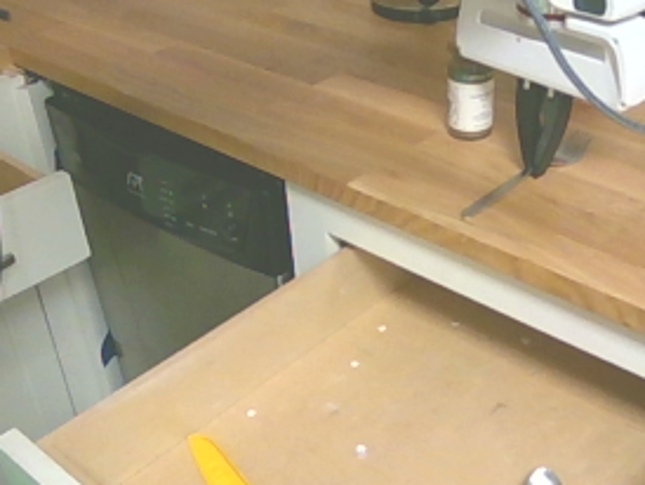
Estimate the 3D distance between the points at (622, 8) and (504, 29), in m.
0.13
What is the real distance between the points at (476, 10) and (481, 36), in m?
0.02
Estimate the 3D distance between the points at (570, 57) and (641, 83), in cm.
6.6
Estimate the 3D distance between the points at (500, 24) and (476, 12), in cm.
2.8
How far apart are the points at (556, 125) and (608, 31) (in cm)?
12.5
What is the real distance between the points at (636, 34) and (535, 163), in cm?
17.3
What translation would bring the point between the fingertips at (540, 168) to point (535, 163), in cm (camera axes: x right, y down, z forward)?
-0.6, -0.4, -1.3
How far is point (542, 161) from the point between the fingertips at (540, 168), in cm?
2.1
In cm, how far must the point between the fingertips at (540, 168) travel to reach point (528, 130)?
4.3
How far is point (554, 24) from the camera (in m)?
0.79
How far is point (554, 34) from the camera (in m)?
0.80
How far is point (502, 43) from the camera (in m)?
0.84
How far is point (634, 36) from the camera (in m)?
0.74
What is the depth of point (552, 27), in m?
0.80
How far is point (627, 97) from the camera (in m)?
0.76
